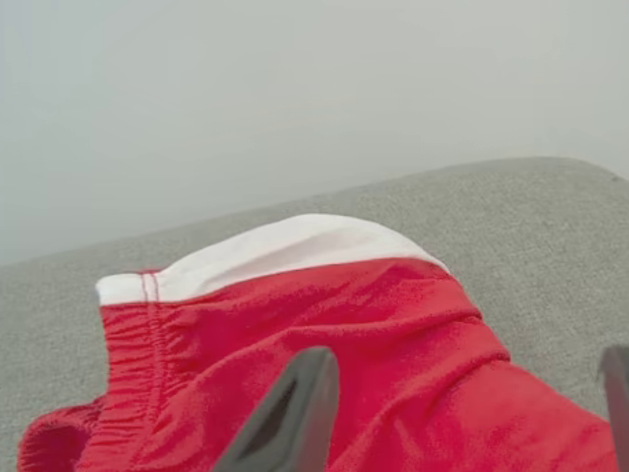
farther object (the point at (x=197, y=52) | the point at (x=434, y=248)) = point at (x=197, y=52)
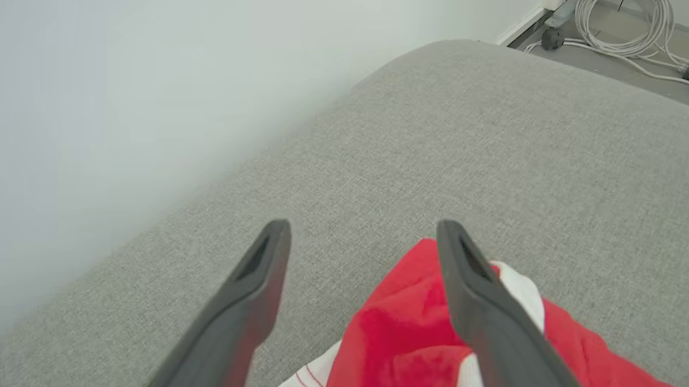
farther object (the garment @ (x=411, y=375) | the pale wall @ (x=54, y=64)) = pale wall
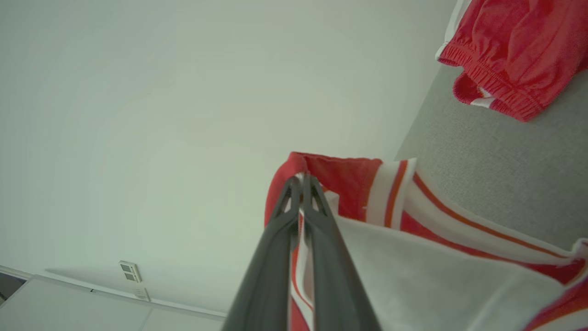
farther object (the point at (x=510, y=77) | the point at (x=123, y=114)) = point at (x=123, y=114)
